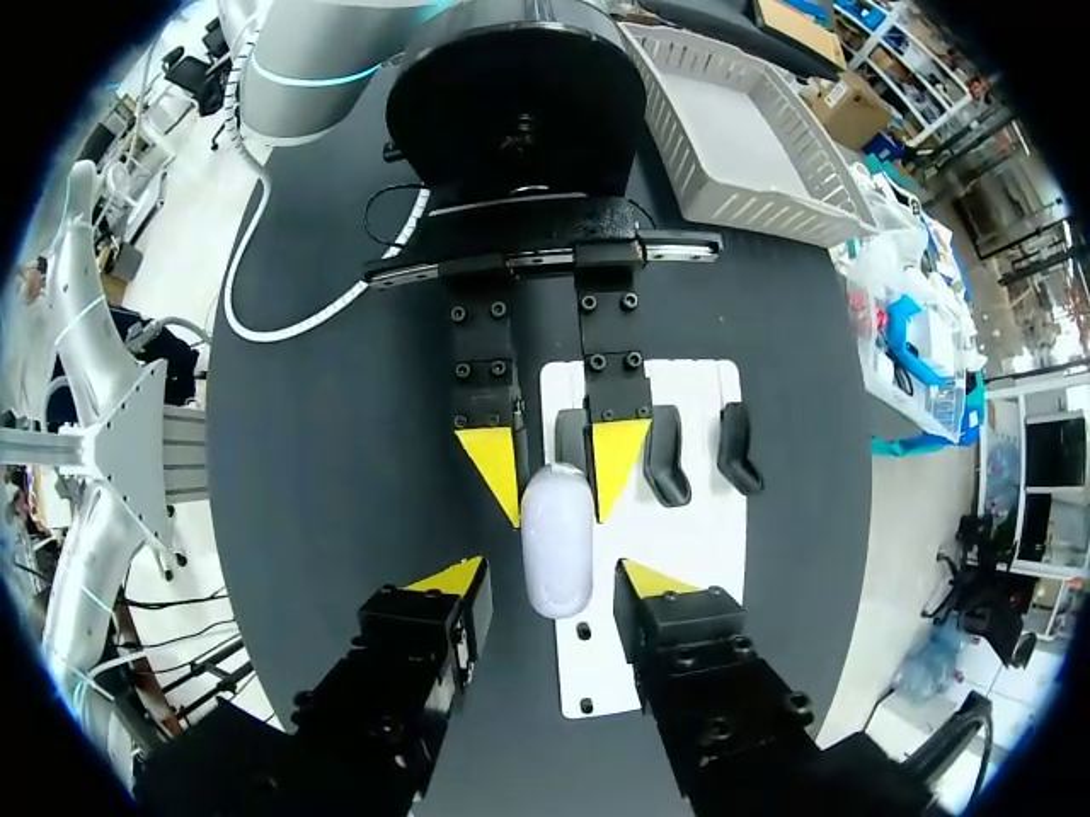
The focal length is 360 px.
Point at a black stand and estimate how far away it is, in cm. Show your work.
Pixel: (665, 457)
Opposite edges: (655, 405), (671, 506)
Size in pixels = √((671 - 655)² + (506 - 405)²) = 102 px
Physical size ≈ 6.7 cm
Depth = focal length × physical size / size in pixels = 360 × 6.7 / 102 = 23.6 cm
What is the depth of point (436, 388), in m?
0.26
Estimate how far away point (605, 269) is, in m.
0.11
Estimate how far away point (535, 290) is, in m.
0.27
